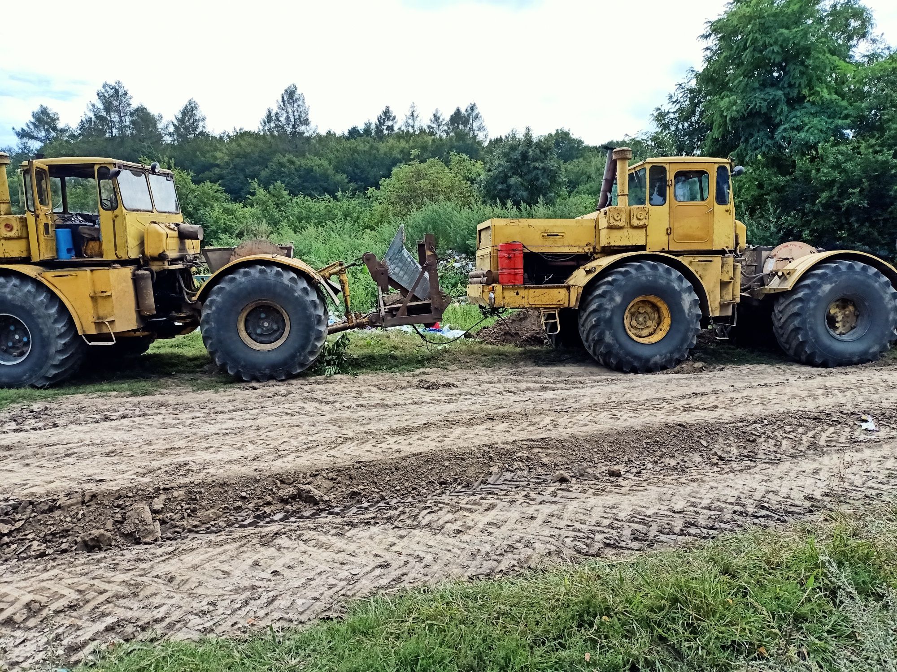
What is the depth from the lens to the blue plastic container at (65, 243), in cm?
721.1
